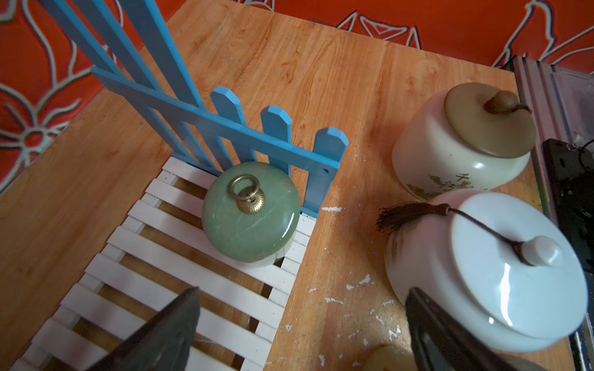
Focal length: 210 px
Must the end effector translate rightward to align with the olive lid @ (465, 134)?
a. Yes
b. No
a
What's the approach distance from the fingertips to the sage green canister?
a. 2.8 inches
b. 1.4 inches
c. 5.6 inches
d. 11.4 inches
a
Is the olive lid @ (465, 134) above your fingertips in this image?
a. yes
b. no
a
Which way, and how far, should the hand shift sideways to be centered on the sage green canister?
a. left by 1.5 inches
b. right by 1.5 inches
a
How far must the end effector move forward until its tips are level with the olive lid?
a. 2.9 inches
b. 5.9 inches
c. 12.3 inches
b
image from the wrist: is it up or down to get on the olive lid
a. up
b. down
a
